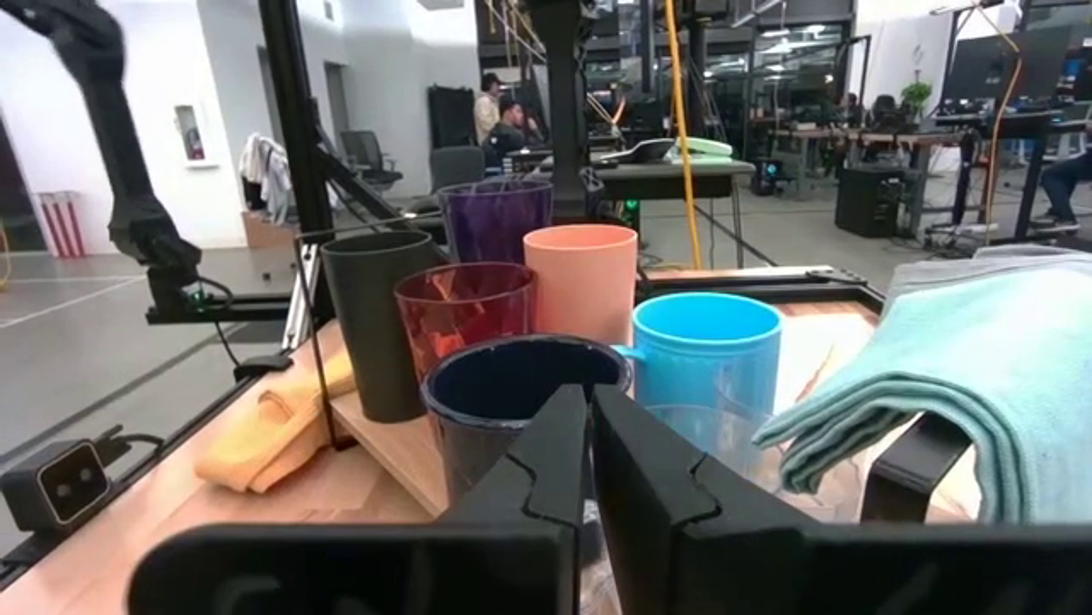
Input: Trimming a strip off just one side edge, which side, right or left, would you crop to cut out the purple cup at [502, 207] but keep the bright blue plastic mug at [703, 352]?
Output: left
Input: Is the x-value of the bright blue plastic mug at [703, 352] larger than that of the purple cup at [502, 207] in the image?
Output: yes
